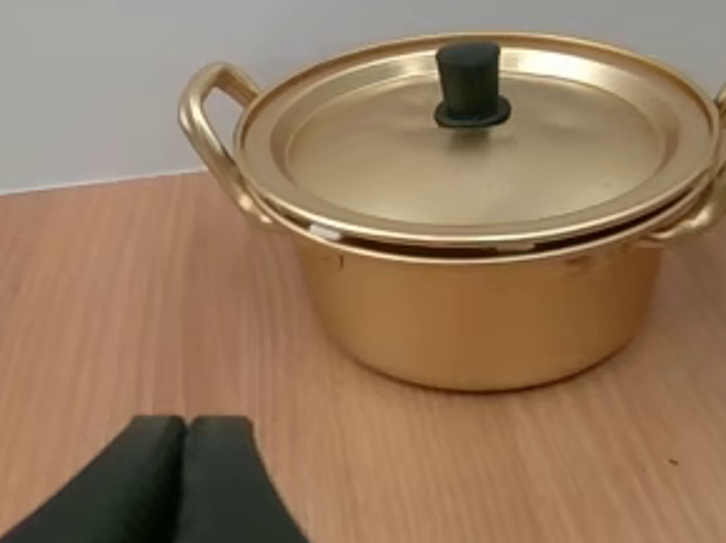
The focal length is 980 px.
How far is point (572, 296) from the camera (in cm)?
30.1
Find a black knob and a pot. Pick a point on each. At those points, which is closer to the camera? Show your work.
Black knob: at (471, 81), depth ≈ 33.0 cm
Pot: at (479, 304), depth ≈ 29.8 cm
Comparison: 29.8 < 33.0
Answer: pot
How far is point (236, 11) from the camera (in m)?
0.462
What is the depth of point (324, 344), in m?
0.364
